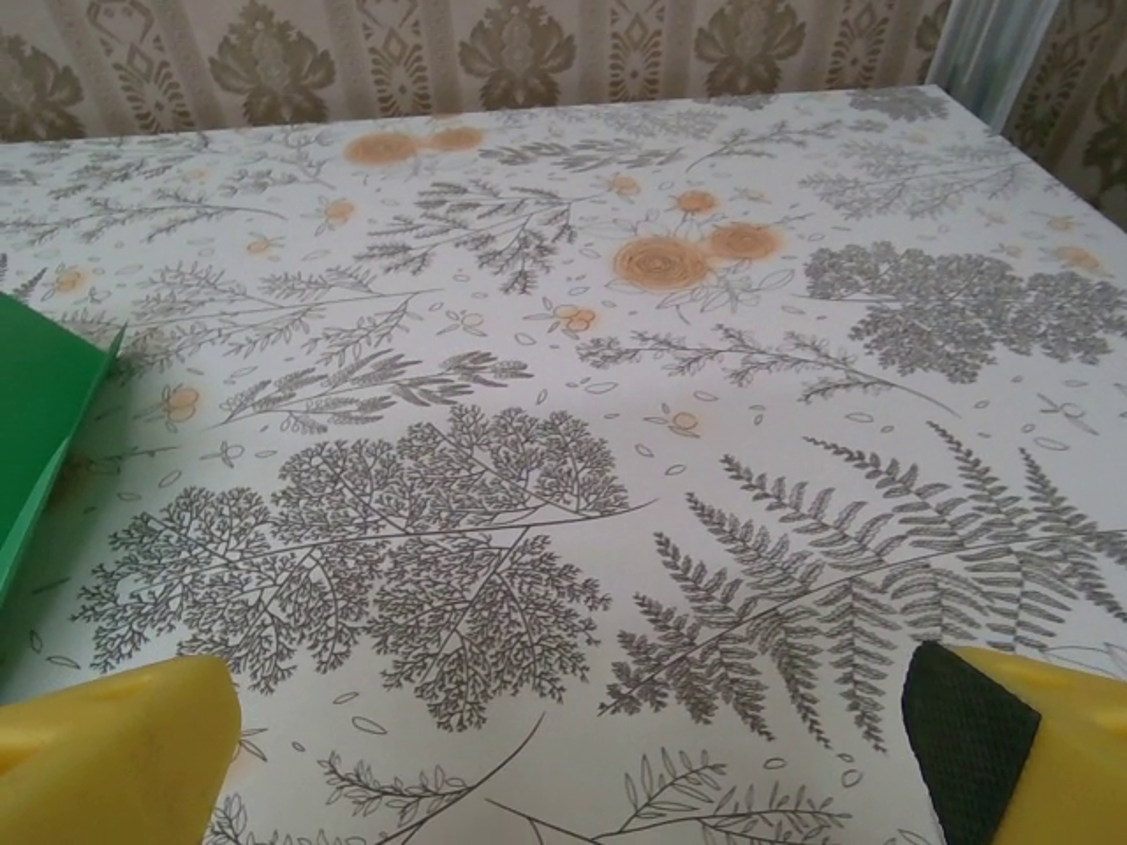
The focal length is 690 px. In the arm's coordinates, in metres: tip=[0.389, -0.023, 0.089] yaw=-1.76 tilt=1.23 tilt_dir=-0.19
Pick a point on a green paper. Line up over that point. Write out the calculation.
Green paper: at (53, 370)
Where the gripper would land: (583, 837)
Gap right in the picture ≈ -0.165 m
Gap up in the picture ≈ 0.129 m
Picture right, in the arm's axes = (cos(yaw), sin(yaw)) = (cos(-1.76), sin(-1.76)) = (-0.188, -0.982)
Picture up, in the arm's axes = (-sin(yaw), cos(yaw)) = (0.982, -0.188)
Move = gap right × picture right + gap up × picture up = -0.165 × (-0.188, -0.982) + 0.129 × (0.982, -0.188) = (0.158, 0.138) m
New position = tip + move = (0.389, -0.023) + (0.158, 0.138) = (0.547, 0.115) m
Length of the move = √(0.158² + 0.138²) = 0.210 m
Lined up before moving (within 0.02 m)? 0.210 ≥ 0.02, so no
